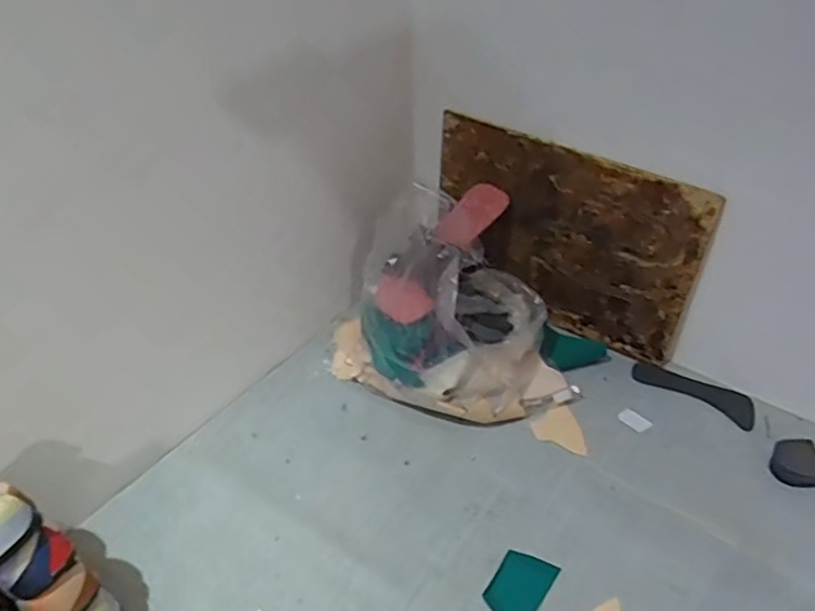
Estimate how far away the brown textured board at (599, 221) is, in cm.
84.7
